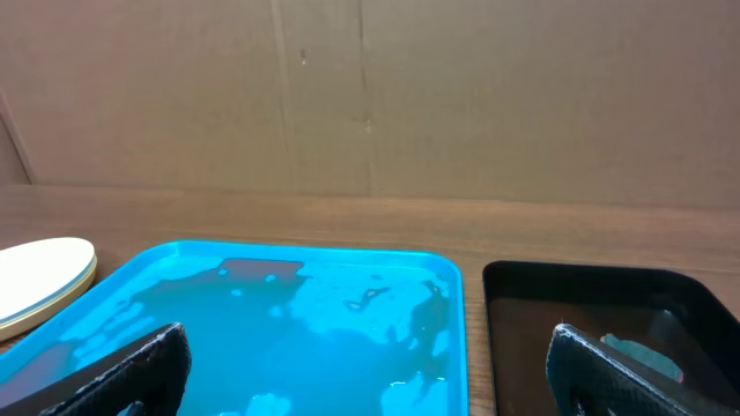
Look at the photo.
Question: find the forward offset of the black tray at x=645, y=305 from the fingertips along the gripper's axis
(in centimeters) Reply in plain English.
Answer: That'd be 21.4 centimetres.

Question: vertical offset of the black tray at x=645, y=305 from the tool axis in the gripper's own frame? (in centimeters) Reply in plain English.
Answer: Go 16.3 centimetres down.

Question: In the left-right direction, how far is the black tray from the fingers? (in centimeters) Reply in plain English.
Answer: For the black tray: 26.6 centimetres right.

